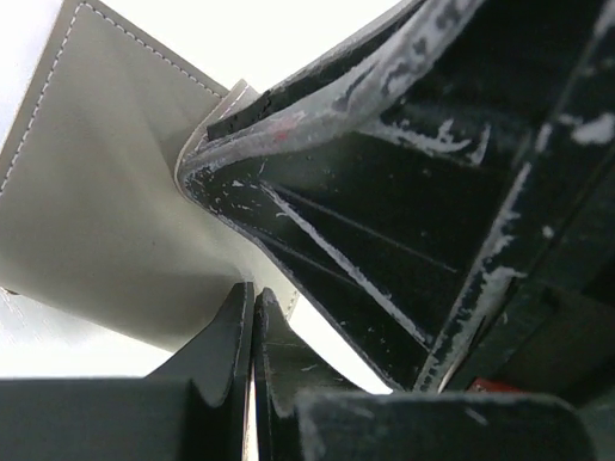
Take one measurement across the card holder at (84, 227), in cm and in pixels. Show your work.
Real span ≈ 7.8 cm
Edge pixels: (102, 323), (211, 79)
Span in pixels = √((211 - 102)² + (323 - 79)²) = 267 px
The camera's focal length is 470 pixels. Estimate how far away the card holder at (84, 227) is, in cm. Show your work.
Depth = focal length × real span / span in pixels = 470 × 7.8 / 267 = 13.7 cm
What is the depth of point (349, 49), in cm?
9.2
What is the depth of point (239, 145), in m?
0.10
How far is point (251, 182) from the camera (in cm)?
10.8
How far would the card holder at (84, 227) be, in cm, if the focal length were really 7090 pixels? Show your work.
Depth = focal length × real span / span in pixels = 7090 × 7.8 / 267 = 207.1 cm
